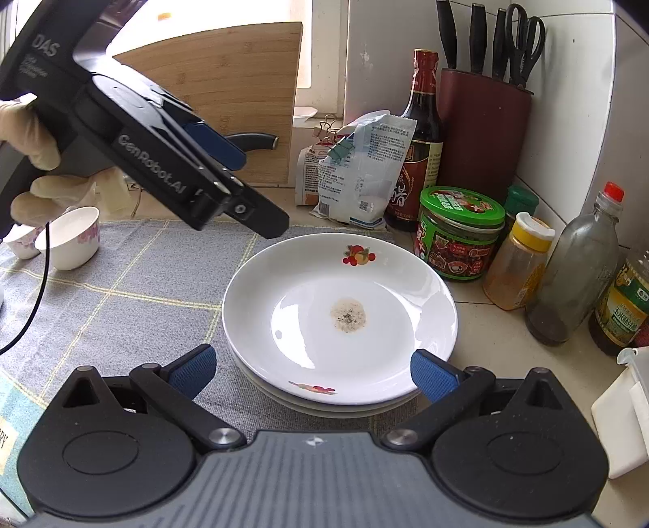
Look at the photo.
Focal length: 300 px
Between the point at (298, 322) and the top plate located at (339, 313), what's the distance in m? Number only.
0.037
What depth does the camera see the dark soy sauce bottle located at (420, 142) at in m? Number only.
0.318
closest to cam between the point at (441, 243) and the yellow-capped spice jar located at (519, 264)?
yellow-capped spice jar located at (519, 264)
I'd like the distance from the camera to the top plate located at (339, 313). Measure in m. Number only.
0.264
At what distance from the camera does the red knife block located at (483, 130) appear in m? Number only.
0.300
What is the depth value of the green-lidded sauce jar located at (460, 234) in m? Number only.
0.282
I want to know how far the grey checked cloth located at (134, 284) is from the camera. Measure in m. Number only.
0.303
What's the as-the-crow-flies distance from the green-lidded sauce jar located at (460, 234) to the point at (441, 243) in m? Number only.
0.025
